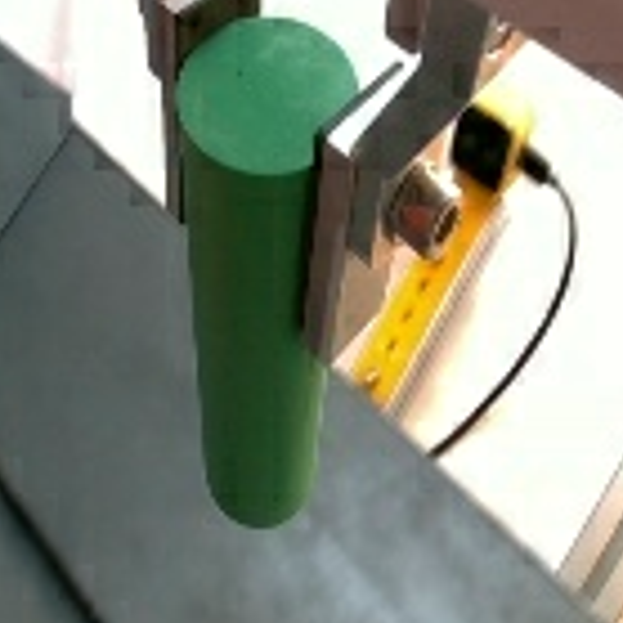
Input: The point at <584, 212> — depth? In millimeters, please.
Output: Approx. 523 mm.
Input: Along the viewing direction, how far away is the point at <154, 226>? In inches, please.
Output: Approx. 20.6 in.
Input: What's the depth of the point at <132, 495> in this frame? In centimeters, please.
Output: Approx. 39.3 cm.
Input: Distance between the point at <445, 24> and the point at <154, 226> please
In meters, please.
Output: Approx. 0.440 m.
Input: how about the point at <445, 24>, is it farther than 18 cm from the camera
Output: No.
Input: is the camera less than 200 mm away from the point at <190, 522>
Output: No.
